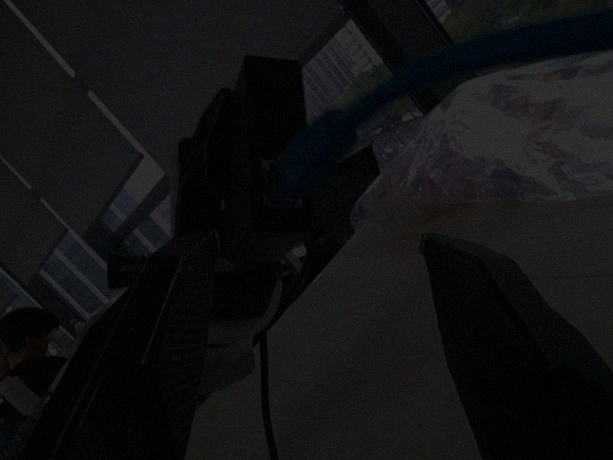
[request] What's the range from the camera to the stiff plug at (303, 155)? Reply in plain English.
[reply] The stiff plug at (303, 155) sits about 0.095 meters away.
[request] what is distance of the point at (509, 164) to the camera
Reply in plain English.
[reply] Looks like 0.413 meters.
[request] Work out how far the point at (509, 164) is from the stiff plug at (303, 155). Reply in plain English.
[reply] About 0.377 meters.
